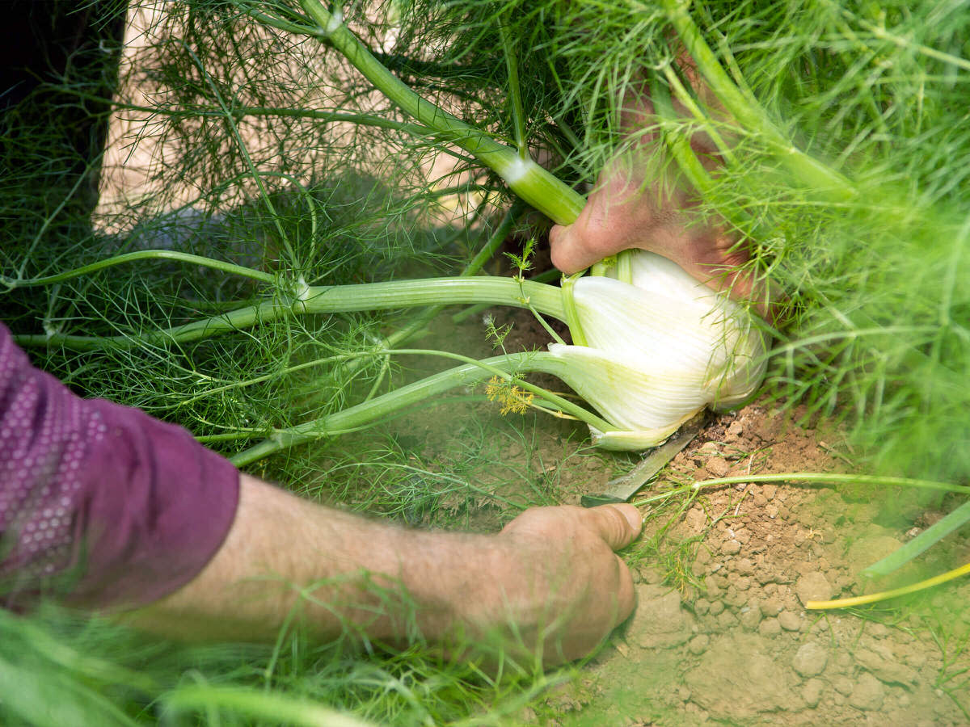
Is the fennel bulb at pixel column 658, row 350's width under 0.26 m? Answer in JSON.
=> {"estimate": true}
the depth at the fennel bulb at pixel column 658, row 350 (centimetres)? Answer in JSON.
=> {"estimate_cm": 57.4}
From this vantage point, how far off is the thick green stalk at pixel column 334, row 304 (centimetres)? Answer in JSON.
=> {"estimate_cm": 59.4}
